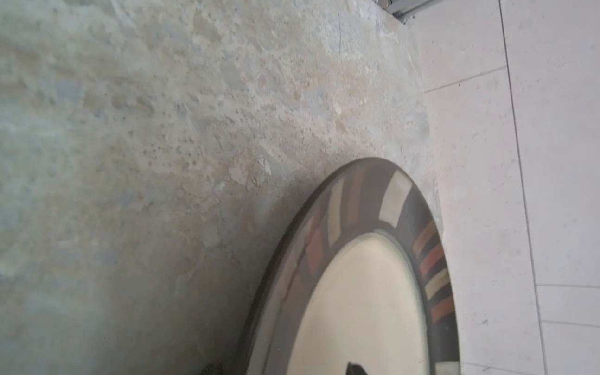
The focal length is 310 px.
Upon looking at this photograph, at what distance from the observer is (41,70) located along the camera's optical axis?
69 mm

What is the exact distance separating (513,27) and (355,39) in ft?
0.69

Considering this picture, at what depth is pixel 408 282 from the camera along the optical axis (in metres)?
0.20

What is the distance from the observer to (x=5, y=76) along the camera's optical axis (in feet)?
0.21

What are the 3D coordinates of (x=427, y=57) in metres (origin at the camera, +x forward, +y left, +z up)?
(0.365, -0.142, 0.136)

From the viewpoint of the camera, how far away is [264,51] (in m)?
0.13

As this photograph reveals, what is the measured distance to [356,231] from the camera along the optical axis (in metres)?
0.15

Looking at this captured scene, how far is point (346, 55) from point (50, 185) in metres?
0.17

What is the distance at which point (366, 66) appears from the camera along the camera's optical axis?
220 millimetres

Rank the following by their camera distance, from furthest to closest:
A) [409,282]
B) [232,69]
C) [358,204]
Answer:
1. [409,282]
2. [358,204]
3. [232,69]

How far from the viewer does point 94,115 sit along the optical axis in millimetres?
77

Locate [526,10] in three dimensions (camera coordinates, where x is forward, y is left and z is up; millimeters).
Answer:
(315, -212, 155)

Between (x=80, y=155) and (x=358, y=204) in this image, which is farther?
(x=358, y=204)

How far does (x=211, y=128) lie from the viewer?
0.11 meters

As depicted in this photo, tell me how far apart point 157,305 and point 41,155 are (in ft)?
0.15

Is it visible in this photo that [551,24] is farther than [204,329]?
Yes

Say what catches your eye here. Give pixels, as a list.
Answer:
- plate [362,314]

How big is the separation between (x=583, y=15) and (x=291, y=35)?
29.7 centimetres
